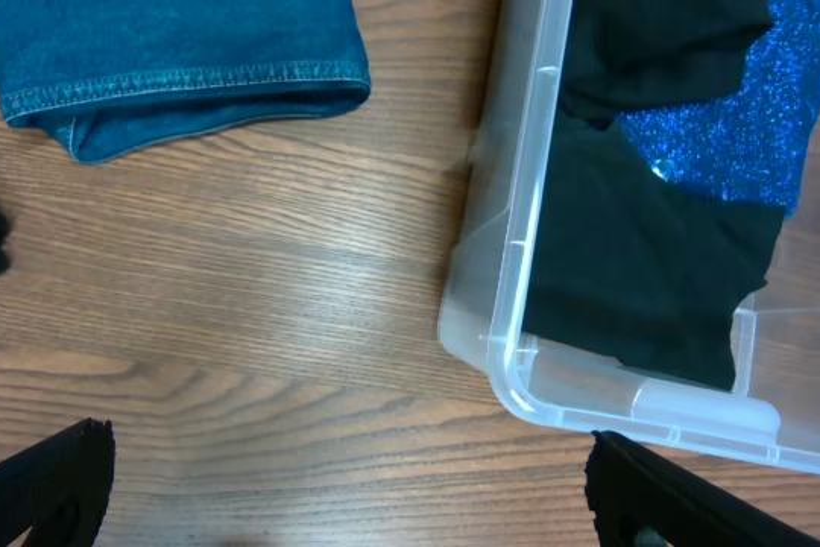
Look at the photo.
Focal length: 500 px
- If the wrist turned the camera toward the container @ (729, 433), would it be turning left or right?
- right
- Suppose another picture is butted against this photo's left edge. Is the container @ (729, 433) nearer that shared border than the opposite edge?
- no
